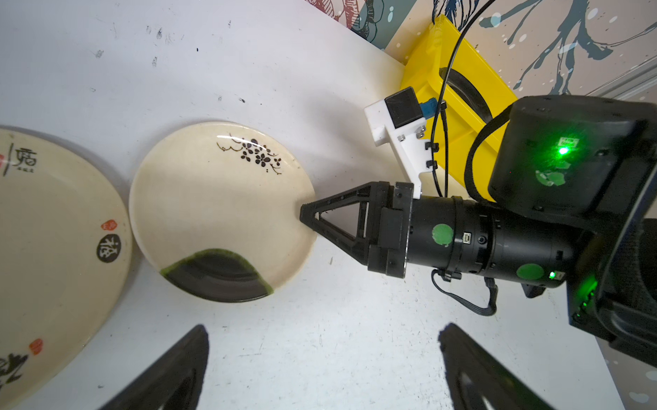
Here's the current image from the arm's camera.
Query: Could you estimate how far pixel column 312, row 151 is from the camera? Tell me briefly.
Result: 11.4 in, roughly.
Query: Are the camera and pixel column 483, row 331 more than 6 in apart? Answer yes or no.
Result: Yes.
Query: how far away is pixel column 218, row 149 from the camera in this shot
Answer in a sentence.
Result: Its depth is about 8.9 in.
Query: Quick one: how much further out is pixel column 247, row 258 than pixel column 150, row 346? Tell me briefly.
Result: Around 2.0 in, I think.
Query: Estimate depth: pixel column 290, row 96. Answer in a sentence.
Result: It's 11.9 in away.
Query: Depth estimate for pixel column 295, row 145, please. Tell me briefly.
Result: Approximately 11.0 in.
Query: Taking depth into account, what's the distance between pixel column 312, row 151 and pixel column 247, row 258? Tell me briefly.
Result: Approximately 5.7 in.
